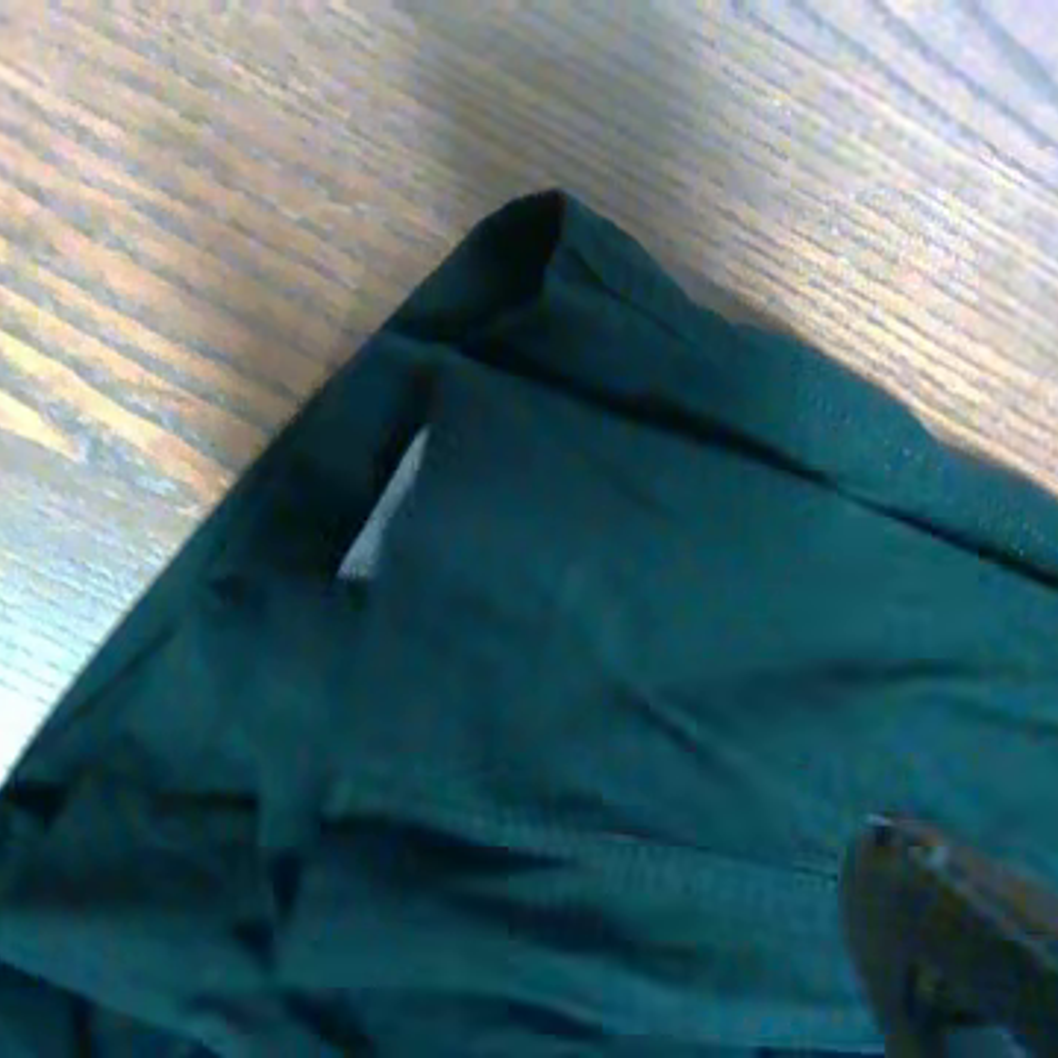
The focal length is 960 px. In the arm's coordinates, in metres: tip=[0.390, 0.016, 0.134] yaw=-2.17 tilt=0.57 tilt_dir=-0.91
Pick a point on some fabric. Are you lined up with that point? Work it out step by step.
Fabric: at (709, 648)
Going straight down, the gripper lands at: (304, 716)
Offset right in the image ≈ 0.106 m
Offset up in the image ≈ 0.017 m
Image right, in the arm's axes = (cos(yaw), sin(yaw)) = (cos(-2.17), sin(-2.17)) = (-0.564, -0.826)
Image up, in the arm's axes = (-sin(yaw), cos(yaw)) = (0.826, -0.564)
Move = offset right × image right + offset up × image up = 0.106 × (-0.564, -0.826) + 0.017 × (0.826, -0.564) = (-0.046, -0.097) m
Goal = tip + move = (0.390, 0.016) + (-0.046, -0.097) = (0.344, -0.081) m
Distance to move = √((-0.046)² + (-0.097)²) = 0.107 m
Lined up (within 0.02 m)? 0.107 ≥ 0.02, so no
